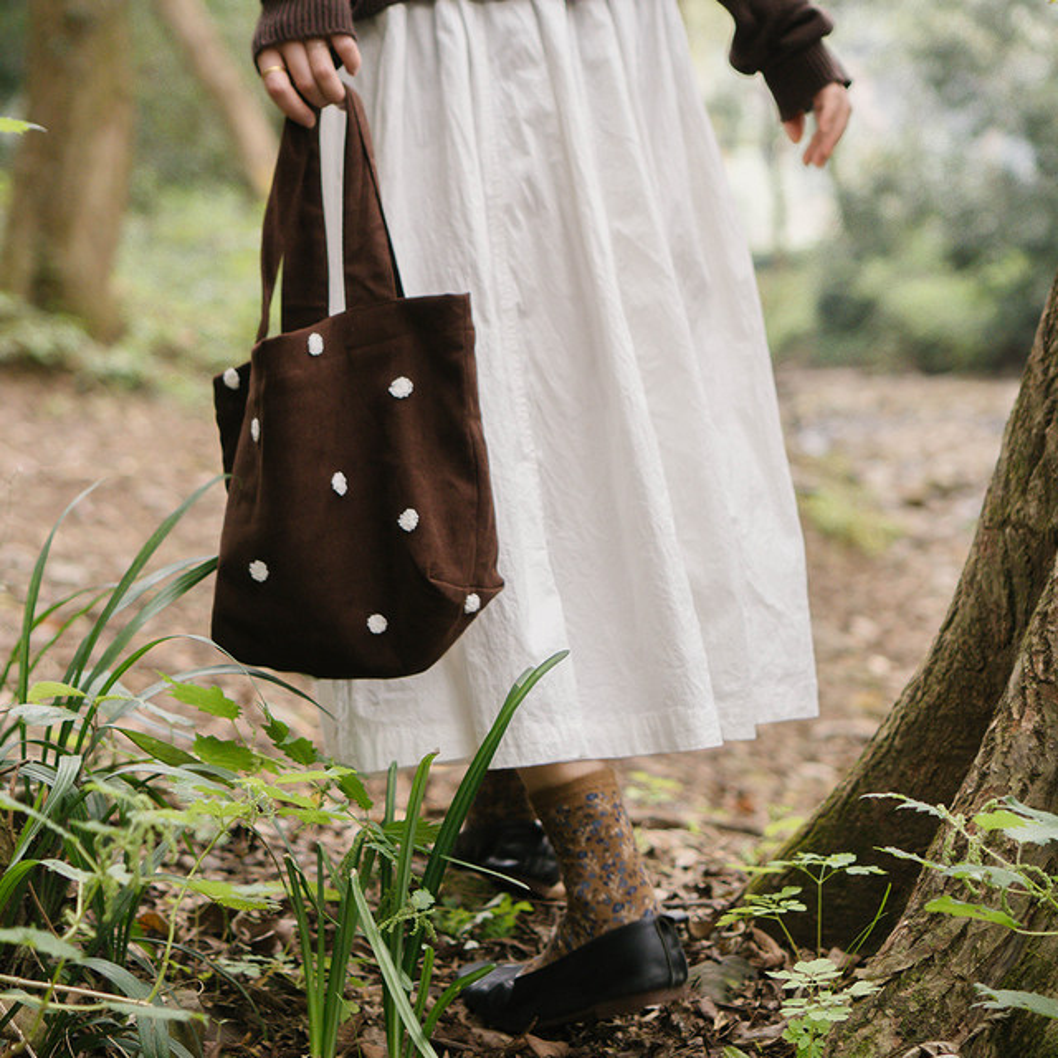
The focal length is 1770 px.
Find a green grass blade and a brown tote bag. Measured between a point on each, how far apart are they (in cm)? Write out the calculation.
Green grass blade: at (471, 792), depth: about 158.1 cm
Brown tote bag: at (347, 448), depth: about 162.4 cm
Offset across the image: about 33.0 cm
Depth offset = 162.4 - 158.1 = 4.3 cm
Total distance = sqrt(offset across the image^2 + depth offset^2) = sqrt(33.0^2 + 4.3^2) = 33.3 cm
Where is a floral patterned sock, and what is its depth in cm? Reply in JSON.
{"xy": [592, 860], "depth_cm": 176.3}
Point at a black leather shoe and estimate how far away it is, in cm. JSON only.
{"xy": [586, 979], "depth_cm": 172.3}
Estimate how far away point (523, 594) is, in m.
1.73
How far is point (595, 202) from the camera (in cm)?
175.9
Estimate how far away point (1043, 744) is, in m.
1.50
